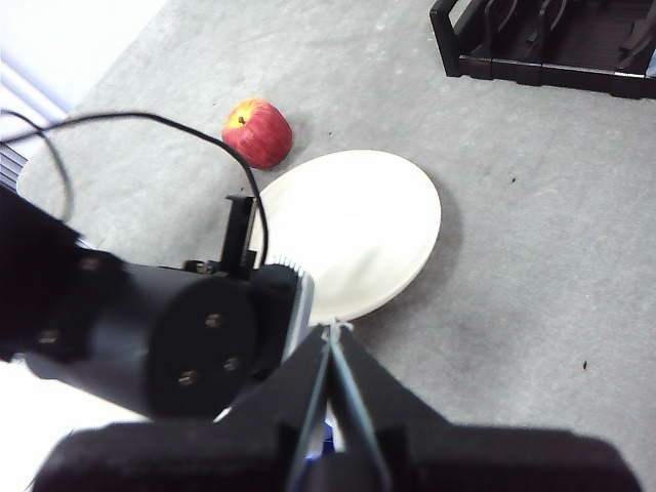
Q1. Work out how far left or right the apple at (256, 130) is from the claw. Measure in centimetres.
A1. 8.4 centimetres to the left.

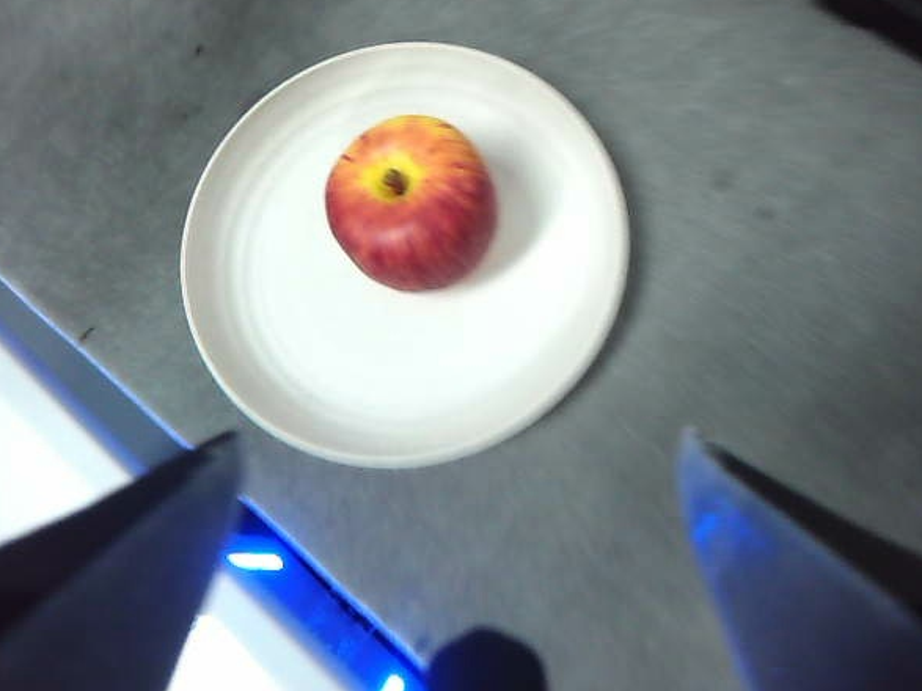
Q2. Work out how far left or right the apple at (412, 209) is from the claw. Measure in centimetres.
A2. 2.4 centimetres to the left.

